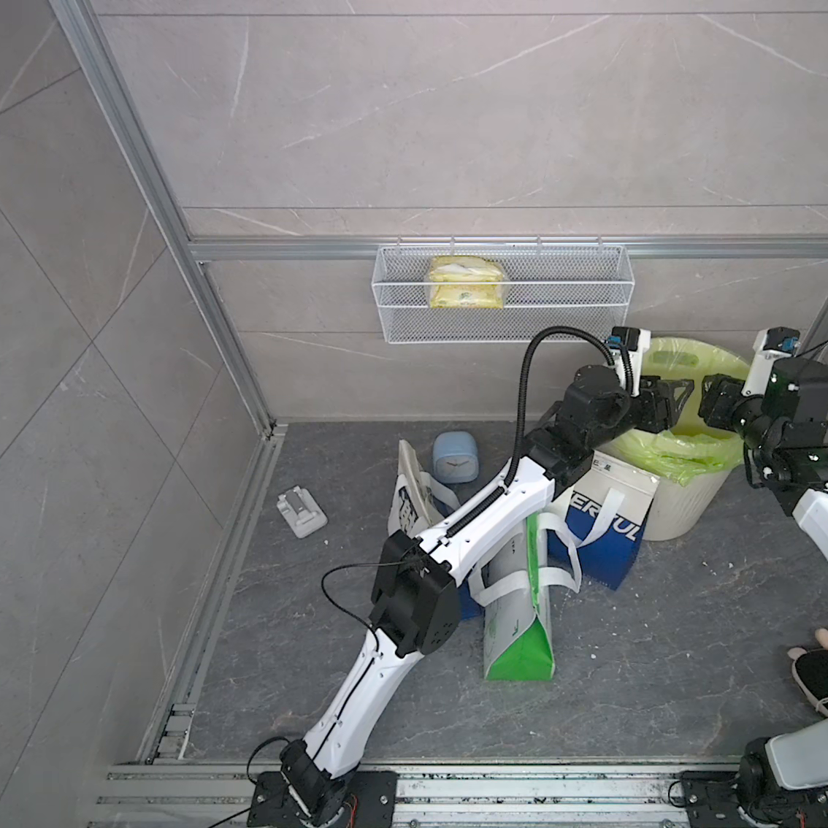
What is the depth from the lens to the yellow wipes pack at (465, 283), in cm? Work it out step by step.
Real size: about 12.1 cm
Opposite edges: (429, 283), (501, 283)
Size in pixels = 501 - 429 = 72 px
Focal length: about 530 px
Distance = focal length * real size / size in pixels = 530 * 12.1 / 72 = 89.1 cm
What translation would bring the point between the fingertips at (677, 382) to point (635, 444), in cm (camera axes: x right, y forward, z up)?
-5.4, 3.6, -9.0
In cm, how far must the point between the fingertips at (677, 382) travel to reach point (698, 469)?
13.5
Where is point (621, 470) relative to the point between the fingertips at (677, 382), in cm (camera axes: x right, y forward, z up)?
-8.3, 0.7, -13.1
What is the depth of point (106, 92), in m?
0.748
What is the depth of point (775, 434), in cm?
61.8
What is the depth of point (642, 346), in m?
0.720
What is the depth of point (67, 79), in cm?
69.8
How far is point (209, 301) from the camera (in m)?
1.000
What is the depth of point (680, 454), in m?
0.798
